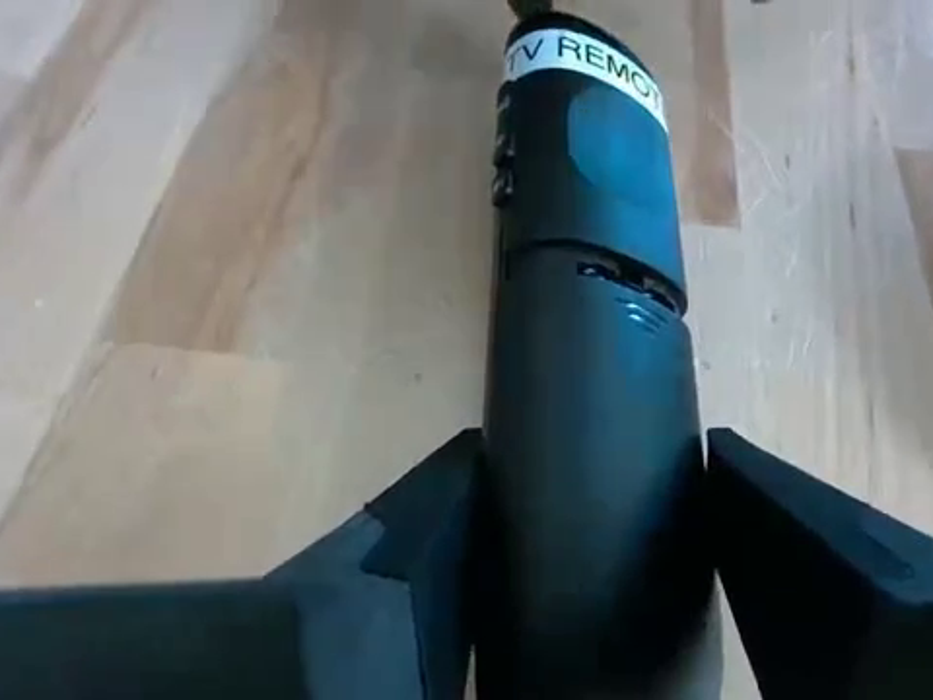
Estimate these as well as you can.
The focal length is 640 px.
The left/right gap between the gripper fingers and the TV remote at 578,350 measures 0.006 m left.
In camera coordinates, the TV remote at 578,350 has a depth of 0.094 m.
